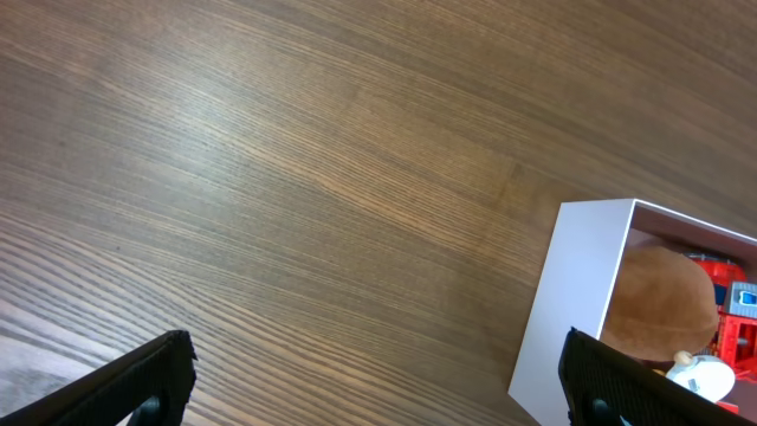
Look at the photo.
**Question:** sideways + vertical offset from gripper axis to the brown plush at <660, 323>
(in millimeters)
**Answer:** It's 219 millimeters to the right and 134 millimeters down in the gripper's frame.

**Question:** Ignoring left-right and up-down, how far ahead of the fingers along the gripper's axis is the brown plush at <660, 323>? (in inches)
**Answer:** Around 6.2 inches to go.

